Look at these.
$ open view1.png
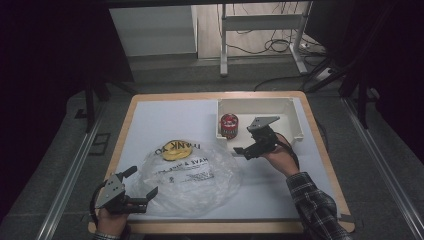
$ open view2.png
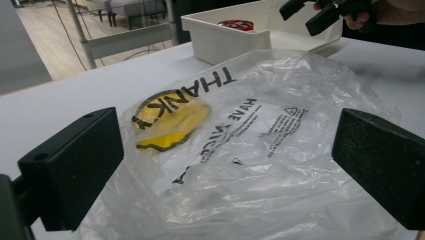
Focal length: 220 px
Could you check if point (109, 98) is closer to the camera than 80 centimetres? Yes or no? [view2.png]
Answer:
yes
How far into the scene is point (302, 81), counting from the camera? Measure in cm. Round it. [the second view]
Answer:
29 centimetres
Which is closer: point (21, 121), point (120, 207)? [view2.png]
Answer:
point (120, 207)
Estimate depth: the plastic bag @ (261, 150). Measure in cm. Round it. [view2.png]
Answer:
21 centimetres
